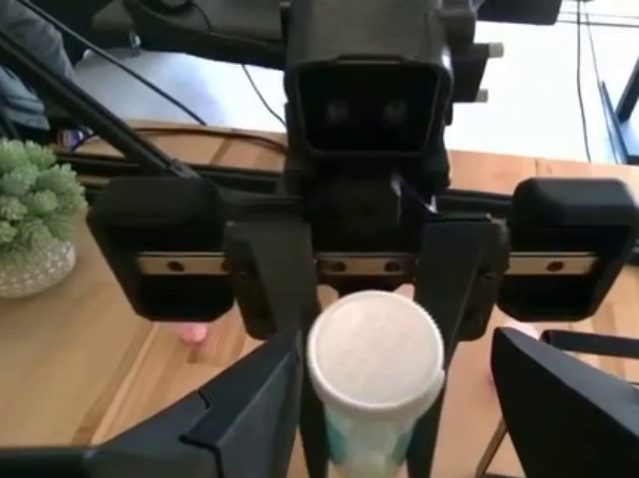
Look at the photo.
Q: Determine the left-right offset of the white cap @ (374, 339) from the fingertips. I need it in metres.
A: 0.008 m to the left
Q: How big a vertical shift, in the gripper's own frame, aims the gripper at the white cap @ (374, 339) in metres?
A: 0.008 m up
